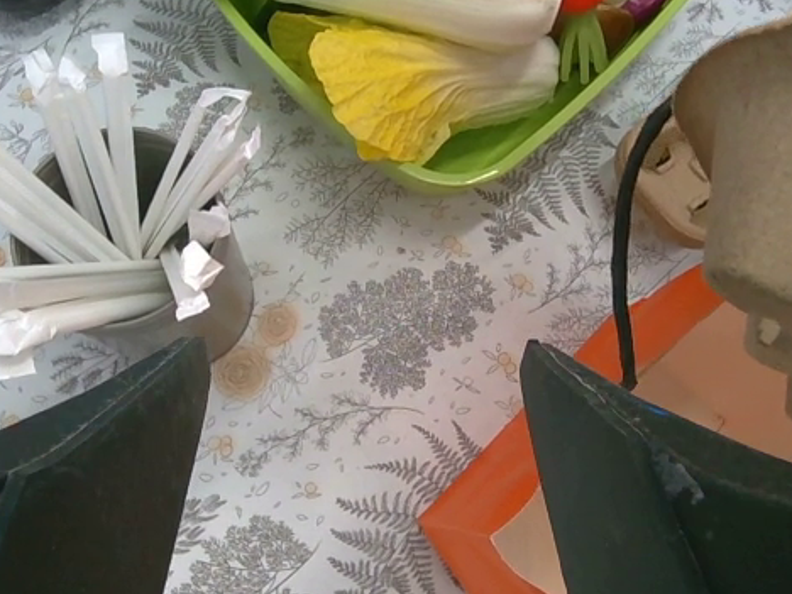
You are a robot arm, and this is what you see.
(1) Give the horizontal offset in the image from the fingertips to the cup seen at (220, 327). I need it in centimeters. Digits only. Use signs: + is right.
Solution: -9.4
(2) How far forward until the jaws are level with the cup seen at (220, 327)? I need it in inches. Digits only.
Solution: 6.3
